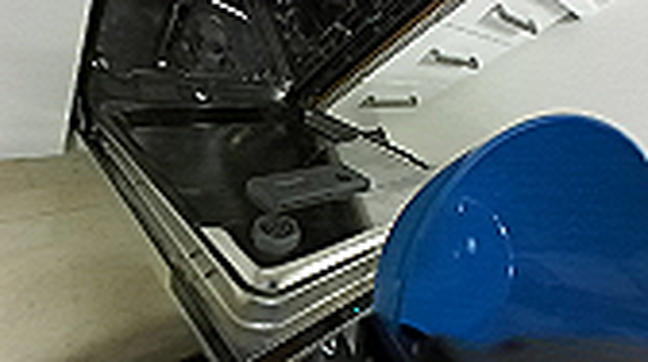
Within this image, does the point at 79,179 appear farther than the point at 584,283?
Yes

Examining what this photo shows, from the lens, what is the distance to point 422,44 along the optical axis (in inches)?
33.90

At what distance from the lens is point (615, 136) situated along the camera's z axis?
0.620 feet

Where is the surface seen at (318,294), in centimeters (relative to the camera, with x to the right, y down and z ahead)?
(-0.6, 12.5, 38.0)

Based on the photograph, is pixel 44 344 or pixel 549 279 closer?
pixel 549 279

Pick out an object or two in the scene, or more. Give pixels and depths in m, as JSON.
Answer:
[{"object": "blue bowl", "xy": [526, 240], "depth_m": 0.233}]

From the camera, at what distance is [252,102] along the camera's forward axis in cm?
102.4

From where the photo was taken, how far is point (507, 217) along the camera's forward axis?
22.9cm

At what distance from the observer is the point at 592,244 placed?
0.716ft

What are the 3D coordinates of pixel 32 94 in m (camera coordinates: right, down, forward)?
(-0.502, -0.149, 0.601)

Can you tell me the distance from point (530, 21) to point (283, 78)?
27.55 inches

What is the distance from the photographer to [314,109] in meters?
1.02

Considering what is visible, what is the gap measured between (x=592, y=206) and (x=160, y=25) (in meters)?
1.04

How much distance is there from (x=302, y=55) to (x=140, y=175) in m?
0.68

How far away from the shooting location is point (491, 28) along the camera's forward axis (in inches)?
35.26

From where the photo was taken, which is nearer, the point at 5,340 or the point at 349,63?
the point at 5,340

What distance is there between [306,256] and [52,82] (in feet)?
1.76

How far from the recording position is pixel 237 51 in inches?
42.45
